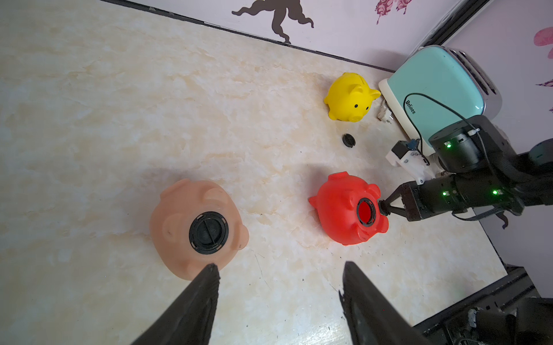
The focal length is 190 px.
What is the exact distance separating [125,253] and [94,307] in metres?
0.057

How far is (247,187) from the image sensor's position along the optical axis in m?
0.362

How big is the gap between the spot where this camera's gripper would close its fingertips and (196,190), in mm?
169

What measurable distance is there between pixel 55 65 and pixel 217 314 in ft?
1.516

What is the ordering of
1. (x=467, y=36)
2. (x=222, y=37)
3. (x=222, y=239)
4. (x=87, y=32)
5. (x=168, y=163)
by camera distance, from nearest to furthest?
(x=222, y=239) → (x=168, y=163) → (x=87, y=32) → (x=222, y=37) → (x=467, y=36)

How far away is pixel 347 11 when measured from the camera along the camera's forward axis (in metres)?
0.602

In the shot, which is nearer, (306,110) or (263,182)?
(263,182)

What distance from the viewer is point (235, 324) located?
0.895 feet

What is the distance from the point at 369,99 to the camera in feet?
1.534

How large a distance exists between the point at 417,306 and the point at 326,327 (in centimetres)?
21.3

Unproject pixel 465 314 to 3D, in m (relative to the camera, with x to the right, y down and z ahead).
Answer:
(0.392, 0.292, 0.405)

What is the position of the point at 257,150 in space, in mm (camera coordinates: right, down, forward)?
(-44, -29, 401)

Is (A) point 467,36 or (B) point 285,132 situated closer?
(B) point 285,132

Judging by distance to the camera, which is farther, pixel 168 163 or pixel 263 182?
pixel 263 182

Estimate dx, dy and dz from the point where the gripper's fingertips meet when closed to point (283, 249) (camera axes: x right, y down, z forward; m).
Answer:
(0.010, 0.088, 0.243)

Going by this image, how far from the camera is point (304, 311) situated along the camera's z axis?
0.310 metres

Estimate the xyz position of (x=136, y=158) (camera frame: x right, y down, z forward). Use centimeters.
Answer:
(-23.0, -1.1, 31.4)

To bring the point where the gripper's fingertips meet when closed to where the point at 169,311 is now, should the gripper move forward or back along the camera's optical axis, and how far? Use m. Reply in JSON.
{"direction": "back", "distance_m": 0.030}

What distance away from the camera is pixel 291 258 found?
33.7 centimetres

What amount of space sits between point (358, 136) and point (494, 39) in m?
0.535

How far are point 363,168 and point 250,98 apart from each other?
0.324 m

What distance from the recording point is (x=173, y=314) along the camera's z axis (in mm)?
64

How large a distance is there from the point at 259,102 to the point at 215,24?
279mm

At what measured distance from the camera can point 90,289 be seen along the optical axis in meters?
0.236

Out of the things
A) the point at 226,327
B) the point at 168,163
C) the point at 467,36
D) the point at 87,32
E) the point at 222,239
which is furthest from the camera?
the point at 467,36

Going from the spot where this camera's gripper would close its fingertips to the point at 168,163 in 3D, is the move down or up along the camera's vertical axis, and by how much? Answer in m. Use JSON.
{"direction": "up", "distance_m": 0.054}

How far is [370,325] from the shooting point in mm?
69
